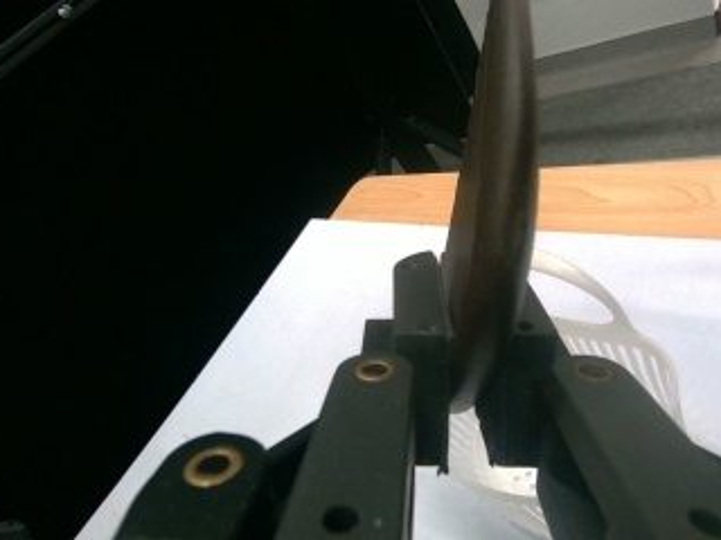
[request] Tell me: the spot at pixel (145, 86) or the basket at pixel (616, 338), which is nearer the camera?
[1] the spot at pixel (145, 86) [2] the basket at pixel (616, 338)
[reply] 2
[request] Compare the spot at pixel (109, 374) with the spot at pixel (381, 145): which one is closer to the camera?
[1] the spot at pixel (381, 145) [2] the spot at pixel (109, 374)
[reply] 2
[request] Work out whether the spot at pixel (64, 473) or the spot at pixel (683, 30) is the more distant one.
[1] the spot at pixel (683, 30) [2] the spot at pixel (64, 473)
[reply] 1
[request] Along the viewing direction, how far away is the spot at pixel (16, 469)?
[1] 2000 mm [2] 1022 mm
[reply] 2
